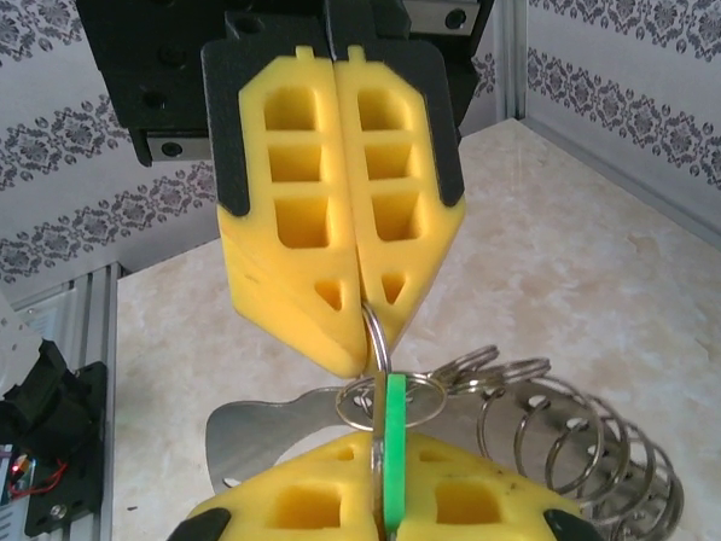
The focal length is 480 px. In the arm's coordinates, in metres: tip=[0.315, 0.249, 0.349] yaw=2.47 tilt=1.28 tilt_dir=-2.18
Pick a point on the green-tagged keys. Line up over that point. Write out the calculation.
Green-tagged keys: at (393, 436)
Where the gripper would land: below the image
Error right in the image ≈ 0.008 m
Error up in the image ≈ -0.020 m, ignoring height (the point only appears above the landing spot because of the viewpoint)
Image right, in the arm's axes = (cos(yaw), sin(yaw)) = (cos(2.47), sin(2.47)) = (-0.783, 0.622)
Image up, in the arm's axes = (-sin(yaw), cos(yaw)) = (-0.622, -0.783)
Move = error right × image right + error up × image up = 0.008 × (-0.783, 0.622) + (-0.020) × (-0.622, -0.783) = (0.006, 0.021) m
Goal = tip + move = (0.315, 0.249) + (0.006, 0.021) = (0.321, 0.270) m
Distance to move = √(0.006² + 0.021²) = 0.022 m
Already lined up (within 0.02 m)? 0.022 ≥ 0.02, so no
